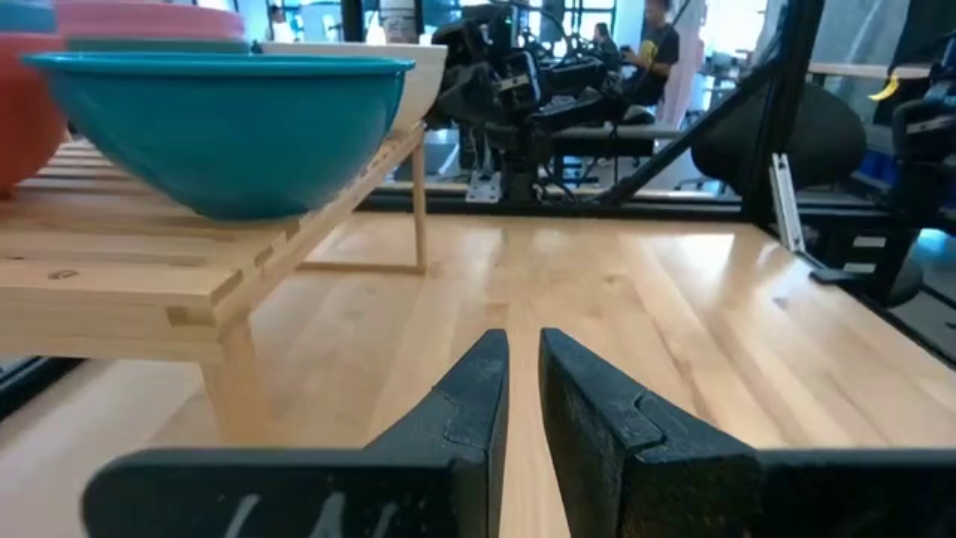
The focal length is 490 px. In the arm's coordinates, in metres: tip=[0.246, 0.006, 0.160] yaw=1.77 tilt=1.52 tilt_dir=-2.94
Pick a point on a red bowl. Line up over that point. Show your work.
Red bowl: at (20, 136)
Where the gripper would land: below the picture
Error right in the picture ≈ -0.215 m
Error up in the picture ≈ 0.124 m
Picture right, in the arm's axes = (cos(yaw), sin(yaw)) = (cos(1.77), sin(1.77)) = (-0.198, 0.980)
Picture up, in the arm's axes = (-sin(yaw), cos(yaw)) = (-0.980, -0.198)
Move = error right * picture right + error up * picture up = -0.215 * (-0.198, 0.980) + 0.124 * (-0.980, -0.198) = (-0.079, -0.235) m
New position = tip + move = (0.246, 0.006) + (-0.079, -0.235) = (0.167, -0.229) m
Length of the move = sqrt((-0.079)^2 + (-0.235)^2) = 0.248 m
Lined up already (within 0.02 m)? 0.248 >= 0.02, so no
